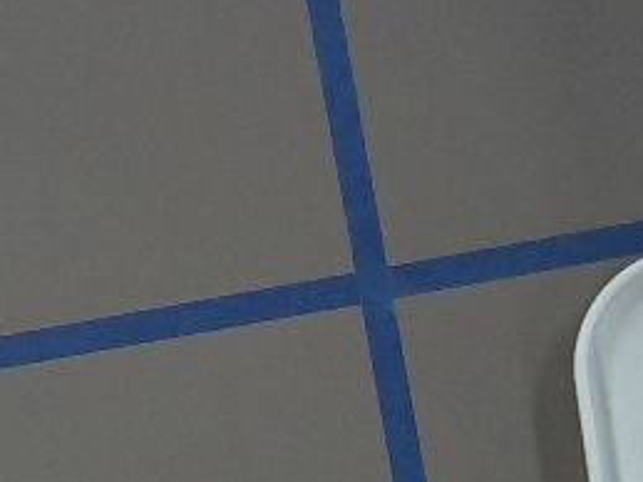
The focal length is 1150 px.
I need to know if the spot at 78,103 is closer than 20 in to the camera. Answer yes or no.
yes
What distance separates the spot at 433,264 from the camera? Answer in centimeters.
approximately 35.5 cm
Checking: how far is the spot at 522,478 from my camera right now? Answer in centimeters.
approximately 34.6 cm
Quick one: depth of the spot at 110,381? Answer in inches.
approximately 13.7 in
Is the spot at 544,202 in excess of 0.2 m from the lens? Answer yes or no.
yes
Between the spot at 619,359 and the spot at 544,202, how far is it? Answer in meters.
approximately 0.052 m
